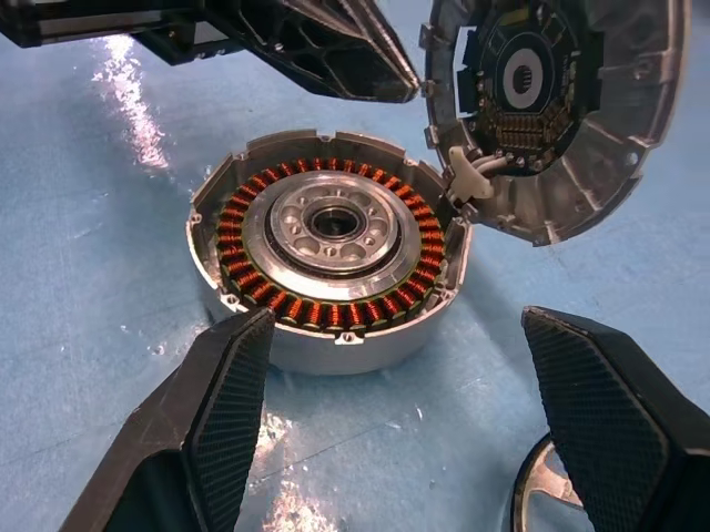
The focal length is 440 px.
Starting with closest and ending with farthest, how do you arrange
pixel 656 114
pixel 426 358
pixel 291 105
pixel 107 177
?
pixel 656 114 < pixel 426 358 < pixel 107 177 < pixel 291 105

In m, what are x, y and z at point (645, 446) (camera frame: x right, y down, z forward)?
(0.042, 0.026, 0.063)

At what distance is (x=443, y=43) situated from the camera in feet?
0.458

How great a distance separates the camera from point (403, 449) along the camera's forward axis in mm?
134

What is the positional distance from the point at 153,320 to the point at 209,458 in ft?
0.344

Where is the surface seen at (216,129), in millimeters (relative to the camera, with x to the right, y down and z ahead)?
(-70, -72, 223)

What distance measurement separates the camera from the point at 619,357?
73 millimetres

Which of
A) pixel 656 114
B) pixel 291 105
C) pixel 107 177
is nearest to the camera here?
pixel 656 114

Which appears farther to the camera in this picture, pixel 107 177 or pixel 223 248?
pixel 107 177

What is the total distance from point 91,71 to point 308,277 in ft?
0.672

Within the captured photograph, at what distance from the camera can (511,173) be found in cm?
12.9

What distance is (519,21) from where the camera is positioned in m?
0.114

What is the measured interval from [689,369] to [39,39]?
23.1 centimetres

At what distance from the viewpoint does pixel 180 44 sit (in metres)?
0.134

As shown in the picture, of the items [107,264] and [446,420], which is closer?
[446,420]

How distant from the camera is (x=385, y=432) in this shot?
13.6 centimetres

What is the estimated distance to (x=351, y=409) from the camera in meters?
0.140

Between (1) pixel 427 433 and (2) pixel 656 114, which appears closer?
(2) pixel 656 114

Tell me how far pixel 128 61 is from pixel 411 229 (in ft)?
0.690

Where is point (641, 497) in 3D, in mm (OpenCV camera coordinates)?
(43, 34, 64)

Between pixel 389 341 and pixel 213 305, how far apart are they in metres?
0.055

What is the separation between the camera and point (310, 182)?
0.158 metres
